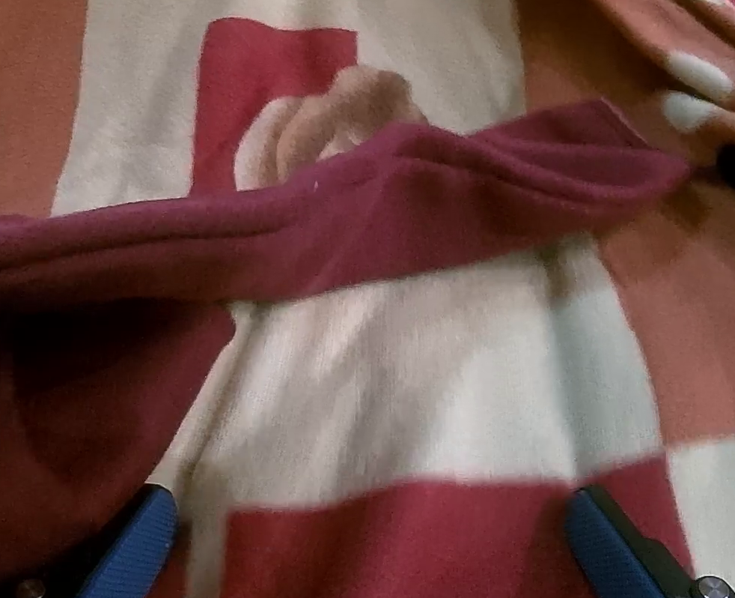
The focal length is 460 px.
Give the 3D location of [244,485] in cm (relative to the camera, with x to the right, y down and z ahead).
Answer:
(-3.1, 4.6, 10.5)

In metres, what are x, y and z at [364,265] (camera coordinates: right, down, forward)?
(-0.001, -0.010, 0.143)

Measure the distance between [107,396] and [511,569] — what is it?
0.11 metres

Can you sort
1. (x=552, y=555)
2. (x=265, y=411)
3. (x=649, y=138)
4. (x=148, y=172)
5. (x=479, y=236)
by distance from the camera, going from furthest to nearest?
(x=148, y=172) > (x=649, y=138) > (x=479, y=236) > (x=265, y=411) > (x=552, y=555)

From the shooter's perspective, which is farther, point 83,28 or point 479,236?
point 83,28

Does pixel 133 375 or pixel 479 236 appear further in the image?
pixel 479 236

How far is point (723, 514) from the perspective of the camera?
0.09 m

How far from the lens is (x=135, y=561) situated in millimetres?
77

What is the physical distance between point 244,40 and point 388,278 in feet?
0.51

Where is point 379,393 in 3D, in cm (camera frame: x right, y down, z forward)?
(0.3, 2.6, 12.5)

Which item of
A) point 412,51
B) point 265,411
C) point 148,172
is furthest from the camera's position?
point 412,51

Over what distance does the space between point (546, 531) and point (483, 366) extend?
0.170 ft

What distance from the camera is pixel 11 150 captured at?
0.671 ft

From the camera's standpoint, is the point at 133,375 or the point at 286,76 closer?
the point at 133,375

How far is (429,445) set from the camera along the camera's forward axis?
0.363 feet

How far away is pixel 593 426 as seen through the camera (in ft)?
0.38

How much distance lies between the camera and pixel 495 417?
0.12 metres

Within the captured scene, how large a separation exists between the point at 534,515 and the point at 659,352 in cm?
6.7

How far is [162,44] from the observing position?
20.1cm

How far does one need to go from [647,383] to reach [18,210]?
0.986 feet

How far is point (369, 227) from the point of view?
0.436ft

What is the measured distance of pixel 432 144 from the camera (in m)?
0.12
